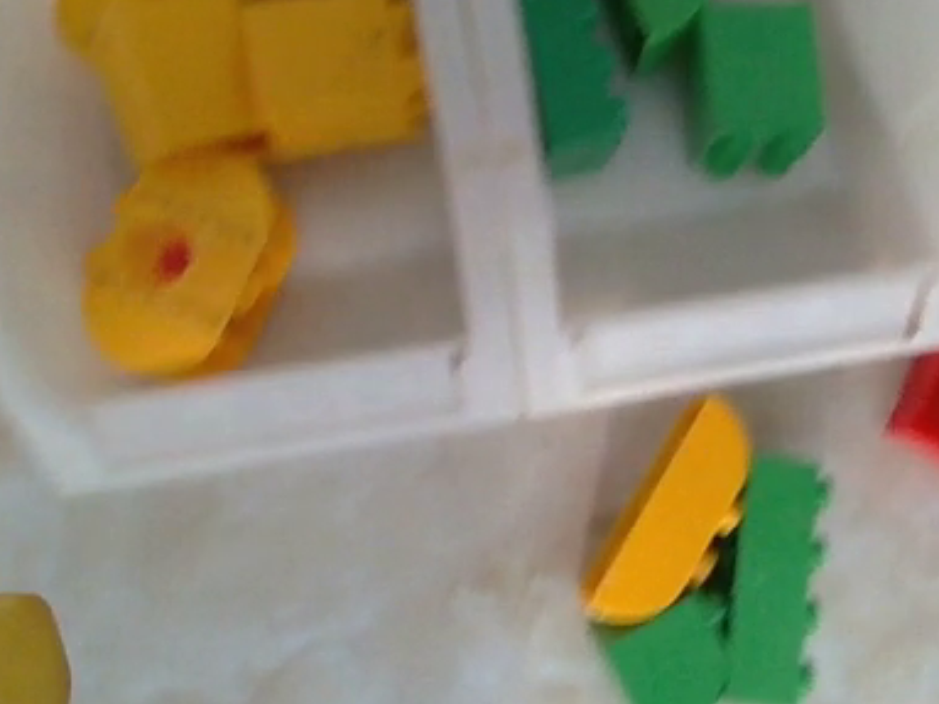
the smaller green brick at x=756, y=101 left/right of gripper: right
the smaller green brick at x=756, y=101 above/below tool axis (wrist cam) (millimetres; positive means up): 5
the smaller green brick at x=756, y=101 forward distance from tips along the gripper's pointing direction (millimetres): 193
